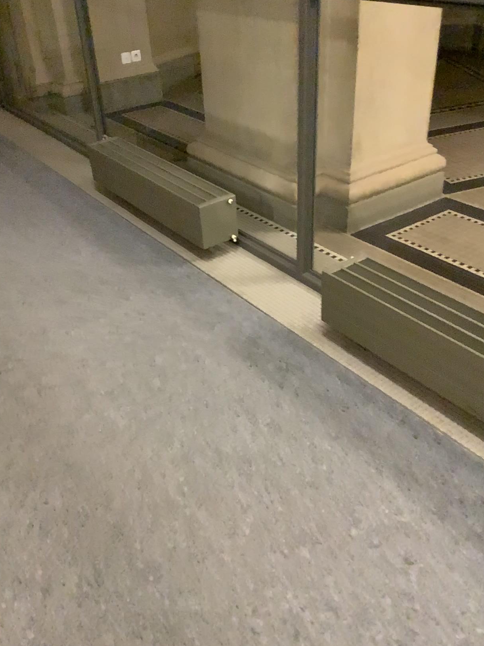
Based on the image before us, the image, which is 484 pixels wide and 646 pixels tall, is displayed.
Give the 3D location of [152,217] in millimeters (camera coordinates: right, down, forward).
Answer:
(-460, -546, 3247)

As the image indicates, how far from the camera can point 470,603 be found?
1.45 m

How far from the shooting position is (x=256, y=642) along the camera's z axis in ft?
4.57

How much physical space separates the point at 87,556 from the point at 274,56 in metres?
2.41

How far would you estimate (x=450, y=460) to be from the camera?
71.4 inches

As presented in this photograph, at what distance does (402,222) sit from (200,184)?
1.06 metres

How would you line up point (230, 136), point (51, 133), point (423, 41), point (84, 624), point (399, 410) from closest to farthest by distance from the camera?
point (84, 624), point (399, 410), point (423, 41), point (230, 136), point (51, 133)

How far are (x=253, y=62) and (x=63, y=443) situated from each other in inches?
84.3

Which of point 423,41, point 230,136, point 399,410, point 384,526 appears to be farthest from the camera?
point 230,136

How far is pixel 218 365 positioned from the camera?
7.42 feet

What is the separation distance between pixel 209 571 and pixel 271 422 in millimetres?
561

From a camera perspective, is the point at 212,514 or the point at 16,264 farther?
the point at 16,264

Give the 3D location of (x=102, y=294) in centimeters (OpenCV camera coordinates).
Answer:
(-61, -12, 275)

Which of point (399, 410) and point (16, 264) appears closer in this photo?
point (399, 410)

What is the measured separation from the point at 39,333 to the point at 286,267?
111cm

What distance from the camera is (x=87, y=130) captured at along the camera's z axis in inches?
188

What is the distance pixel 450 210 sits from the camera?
333 centimetres

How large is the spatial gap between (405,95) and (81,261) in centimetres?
178

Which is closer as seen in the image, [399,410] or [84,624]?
[84,624]

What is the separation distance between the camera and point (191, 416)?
2.04 meters

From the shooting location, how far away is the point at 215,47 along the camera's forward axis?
336cm

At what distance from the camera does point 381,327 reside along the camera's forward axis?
6.71 ft

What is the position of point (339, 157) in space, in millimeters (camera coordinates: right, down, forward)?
(485, -818, 3127)
